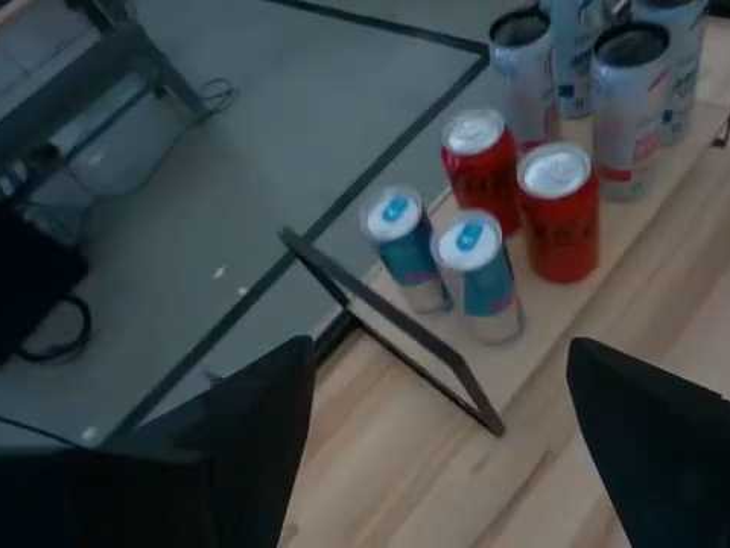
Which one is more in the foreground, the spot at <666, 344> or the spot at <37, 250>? spot at <666, 344>
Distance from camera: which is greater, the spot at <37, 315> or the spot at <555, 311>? spot at <37, 315>
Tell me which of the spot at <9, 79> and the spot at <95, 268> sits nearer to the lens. spot at <95, 268>
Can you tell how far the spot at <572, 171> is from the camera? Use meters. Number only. 0.36
